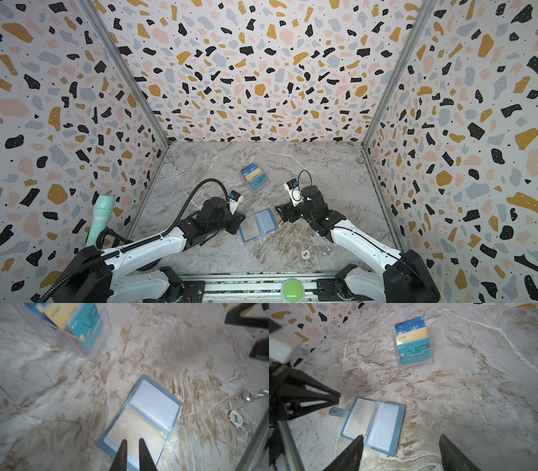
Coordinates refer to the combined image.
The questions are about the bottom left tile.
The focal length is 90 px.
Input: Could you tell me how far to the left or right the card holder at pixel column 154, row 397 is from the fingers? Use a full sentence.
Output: Taken left-right from the claw, the card holder at pixel column 154, row 397 is located 4.7 cm to the right.
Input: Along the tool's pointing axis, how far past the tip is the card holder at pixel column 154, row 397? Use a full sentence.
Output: The card holder at pixel column 154, row 397 lies ahead of the gripper tips, along the gripper axis, by 10.8 cm.
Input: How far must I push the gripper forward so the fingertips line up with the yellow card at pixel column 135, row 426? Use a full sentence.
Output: The approach-axis offset between the TCP and the yellow card at pixel column 135, row 426 is 6.5 cm.
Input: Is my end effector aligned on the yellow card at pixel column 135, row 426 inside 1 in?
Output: no
